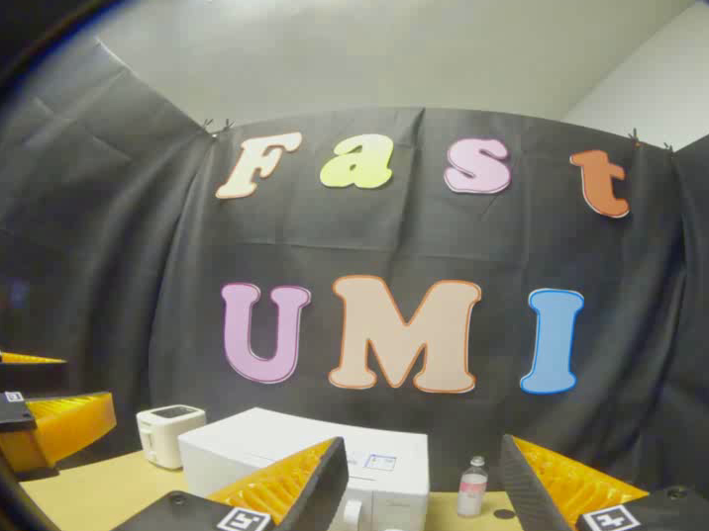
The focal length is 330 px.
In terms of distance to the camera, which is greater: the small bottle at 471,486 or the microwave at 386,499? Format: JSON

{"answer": "small bottle"}

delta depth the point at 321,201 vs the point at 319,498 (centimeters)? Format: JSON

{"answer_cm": 85.8}

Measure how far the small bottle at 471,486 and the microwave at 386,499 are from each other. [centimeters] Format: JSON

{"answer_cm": 33.2}

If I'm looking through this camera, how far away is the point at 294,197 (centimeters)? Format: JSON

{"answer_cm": 97.8}

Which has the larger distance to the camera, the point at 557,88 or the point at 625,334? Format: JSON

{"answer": "point at 557,88"}

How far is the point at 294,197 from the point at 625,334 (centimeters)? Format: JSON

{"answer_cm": 108.7}

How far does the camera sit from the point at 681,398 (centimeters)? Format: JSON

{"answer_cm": 42.7}

